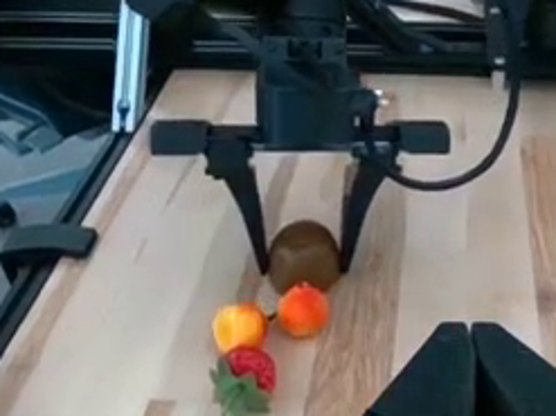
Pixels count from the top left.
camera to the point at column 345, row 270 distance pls 18.9 in
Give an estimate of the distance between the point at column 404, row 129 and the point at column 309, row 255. 3.9 in
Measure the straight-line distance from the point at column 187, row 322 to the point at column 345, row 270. 4.1 in
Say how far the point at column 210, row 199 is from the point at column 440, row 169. 6.9 in
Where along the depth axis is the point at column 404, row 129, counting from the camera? 17.5 in
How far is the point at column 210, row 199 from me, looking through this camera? 22.2 in
